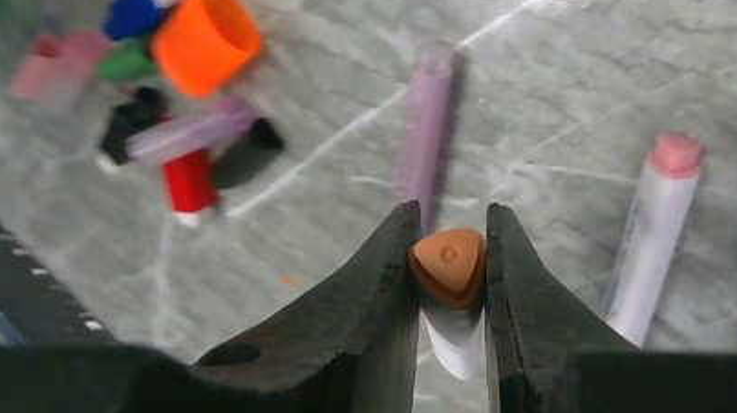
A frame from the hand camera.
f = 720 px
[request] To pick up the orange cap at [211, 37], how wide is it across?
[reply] I'd put it at 3.3 cm.
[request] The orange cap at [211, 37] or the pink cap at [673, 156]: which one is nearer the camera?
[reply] The closer one is the pink cap.
